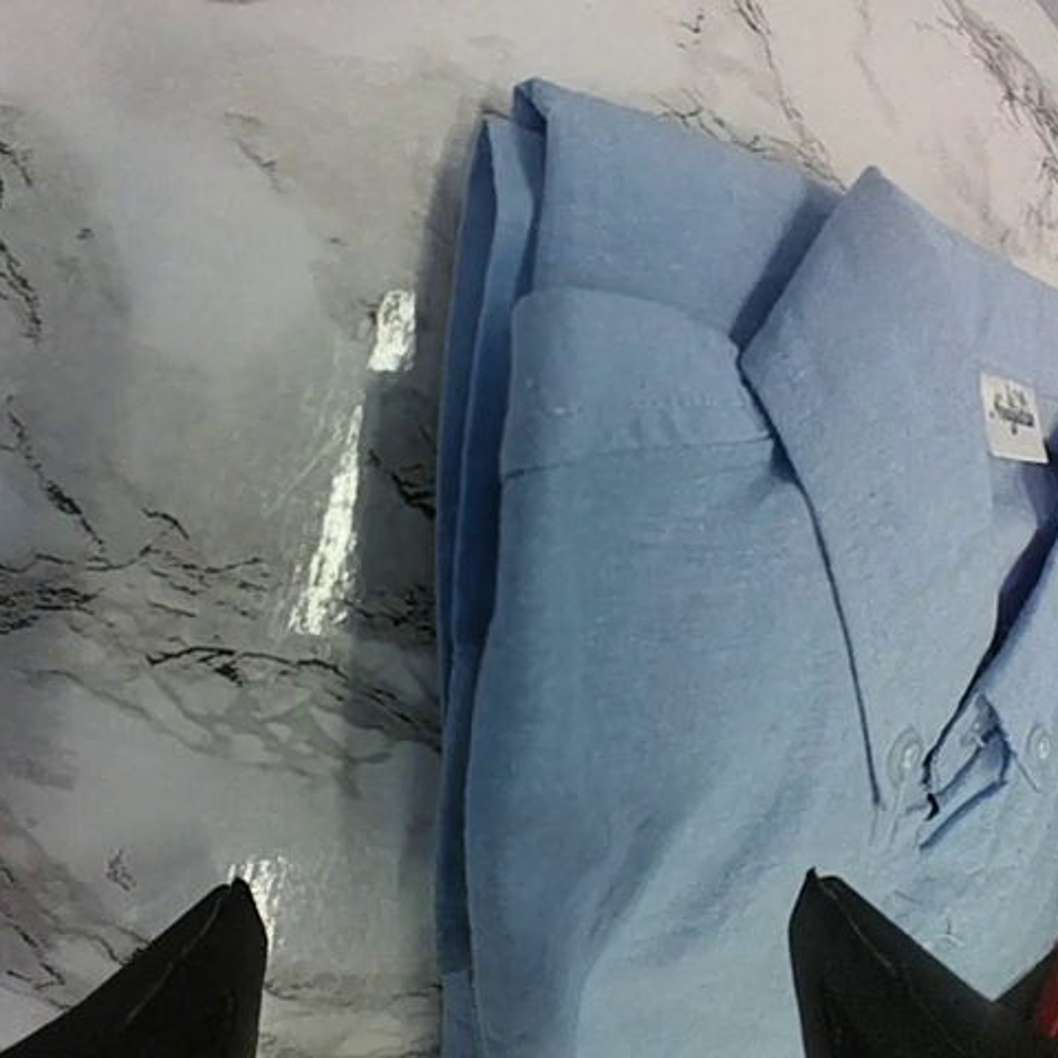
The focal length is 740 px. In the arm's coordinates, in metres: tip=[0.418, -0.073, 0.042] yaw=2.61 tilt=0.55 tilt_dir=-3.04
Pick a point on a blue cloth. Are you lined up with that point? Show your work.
Blue cloth: at (768, 633)
Going straight down, the gripper lands at: (506, 906)
Offset right in the image: about 0.044 m
Offset up in the image: about 0.036 m
Image right, in the arm's axes = (cos(yaw), sin(yaw)) = (cos(2.61), sin(2.61)) = (-0.862, 0.507)
Image up, in the arm's axes = (-sin(yaw), cos(yaw)) = (-0.507, -0.862)
Move = offset right * image right + offset up * image up = 0.044 * (-0.862, 0.507) + 0.036 * (-0.507, -0.862) = (-0.056, -0.009) m
Goal = tip + move = (0.418, -0.073) + (-0.056, -0.009) = (0.362, -0.082) m
Length of the move = sqrt((-0.056)^2 + (-0.009)^2) = 0.057 m
Lined up (within 0.02 m)? 0.057 >= 0.02, so no
